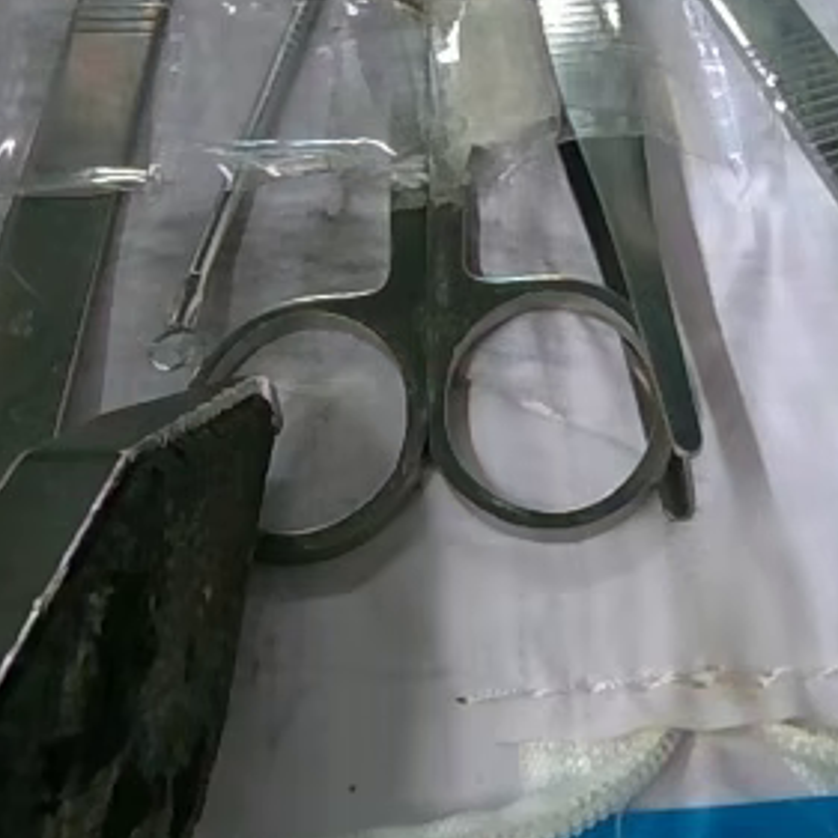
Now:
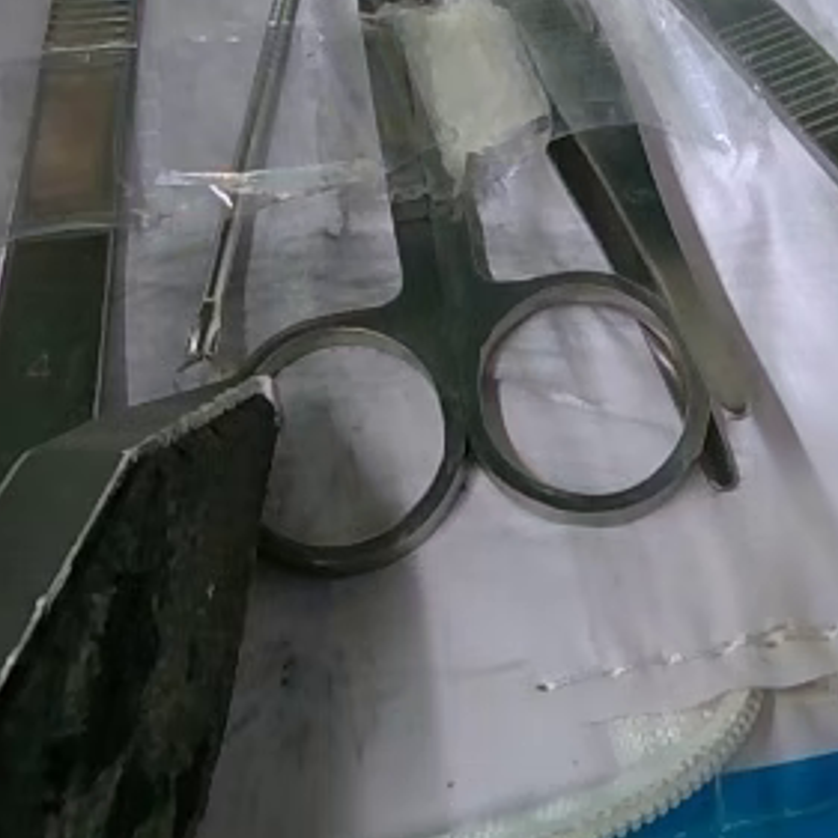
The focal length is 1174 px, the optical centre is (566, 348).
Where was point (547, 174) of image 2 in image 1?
[554, 173]
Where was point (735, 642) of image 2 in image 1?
[663, 678]
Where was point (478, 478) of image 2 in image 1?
[432, 480]
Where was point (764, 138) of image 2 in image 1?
[779, 163]
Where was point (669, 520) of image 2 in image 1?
[617, 544]
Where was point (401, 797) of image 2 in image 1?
[301, 794]
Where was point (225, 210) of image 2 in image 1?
[225, 181]
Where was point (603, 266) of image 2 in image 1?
[594, 275]
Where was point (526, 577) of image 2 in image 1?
[466, 586]
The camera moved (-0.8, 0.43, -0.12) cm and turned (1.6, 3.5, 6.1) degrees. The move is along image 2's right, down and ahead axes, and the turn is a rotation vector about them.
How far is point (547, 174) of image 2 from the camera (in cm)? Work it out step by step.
In image 1: (554, 173)
Lens distortion: small
Corrected for the turn = (554, 173) rotated by (-1.6, -3.5, -6.1) degrees = (466, 212)
Parallax in x = 466 - 547 = -81 px
Pixels from centre = 466 - 566 = -100 px
Depth = (focal length × move right - pixels from centre × move ahead) / parallax = (1174 × (-0.8) - (-100) × (-0.12)) / (-81) = (-939.2 - 12) / (-81) = -951.2 / (-81) = 11.7 cm
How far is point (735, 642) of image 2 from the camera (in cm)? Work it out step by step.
In image 1: (663, 678)
Lens distortion: small
Corrected for the turn = (663, 678) rotated by (-1.6, -3.5, -6.1) degrees = (628, 704)
Parallax in x = 628 - 735 = -107 px
Pixels from centre = 628 - 566 = 62 px
Depth = (focal length × move right - pixels from centre × move ahead) / parallax = (1174 × (-0.8) - 62 × (-0.12)) / (-107) = (-939.2 - (-7.44)) / (-107) = -931.76 / (-107) = 8.7 cm
